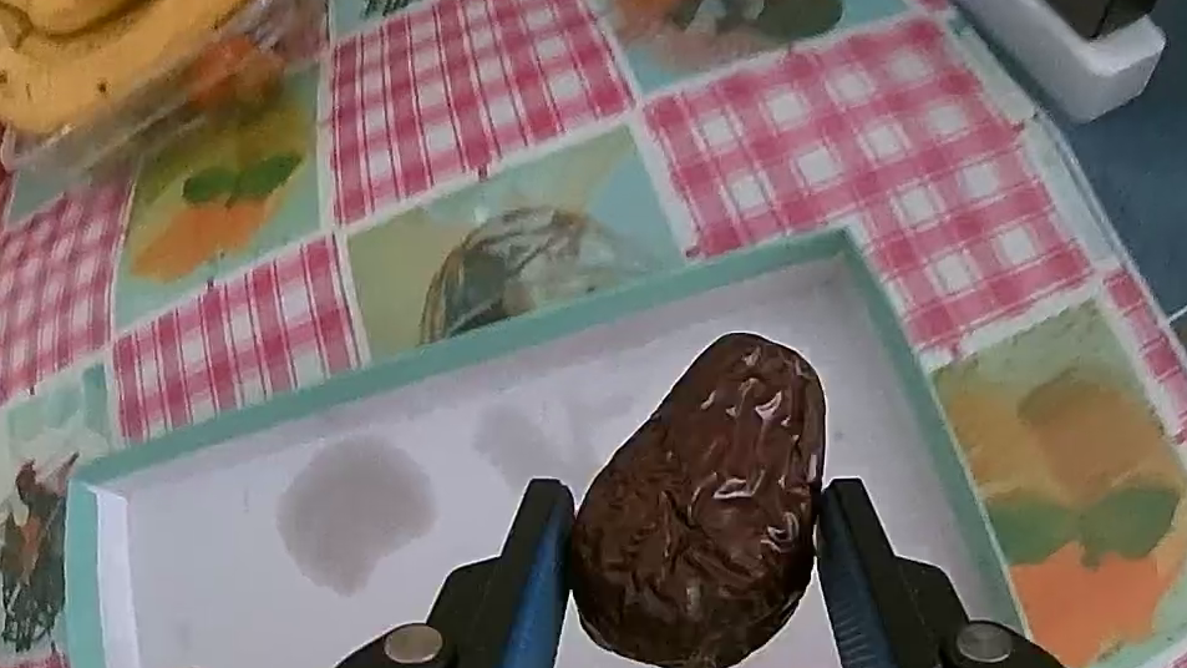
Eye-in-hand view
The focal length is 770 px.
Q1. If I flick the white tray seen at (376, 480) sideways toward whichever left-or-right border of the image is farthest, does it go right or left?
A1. Right.

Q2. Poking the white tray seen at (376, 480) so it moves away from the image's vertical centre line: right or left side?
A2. Right.

